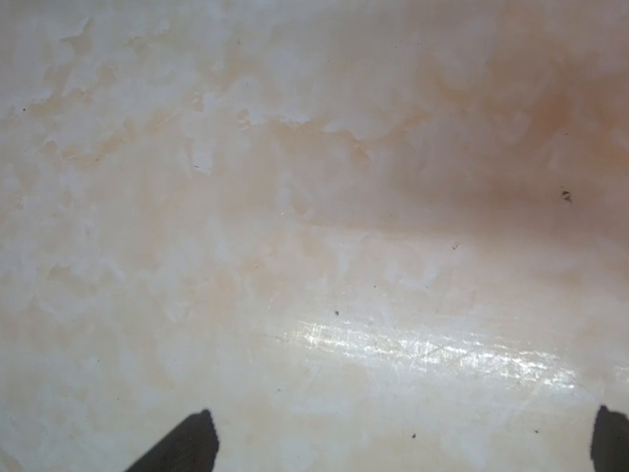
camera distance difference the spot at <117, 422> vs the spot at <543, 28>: 14.2 cm
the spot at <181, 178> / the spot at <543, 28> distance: 18.6 cm
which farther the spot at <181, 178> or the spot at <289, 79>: the spot at <181, 178>
